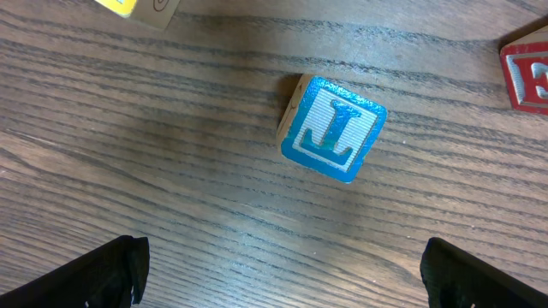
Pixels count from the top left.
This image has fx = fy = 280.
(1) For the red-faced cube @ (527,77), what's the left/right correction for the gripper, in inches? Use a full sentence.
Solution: The lateral shift required before the jaws line up with the red-faced cube @ (527,77) is 4.0 in to the right.
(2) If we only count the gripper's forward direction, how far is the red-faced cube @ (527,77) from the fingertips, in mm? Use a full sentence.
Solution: To be level with the red-faced cube @ (527,77), the gripper must still advance 42 mm.
